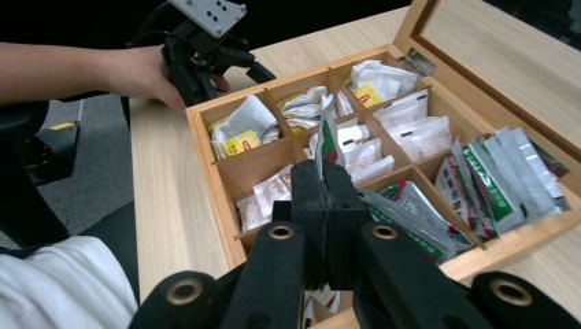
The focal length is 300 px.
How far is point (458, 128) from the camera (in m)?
0.26
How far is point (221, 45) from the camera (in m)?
0.35
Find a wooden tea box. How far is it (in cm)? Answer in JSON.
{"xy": [451, 32], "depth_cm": 46.0}
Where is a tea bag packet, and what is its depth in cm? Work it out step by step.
Location: (503, 217)
Edges: (486, 152), (505, 232)
Span in pixels = sqrt((505 - 486)**2 + (232 - 152)**2) = 82 px
Real span ~ 5.6 cm
Distance from the camera = focal length * real span / span in pixels = 300 * 5.6 / 82 = 20.5 cm
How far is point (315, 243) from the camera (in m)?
0.08
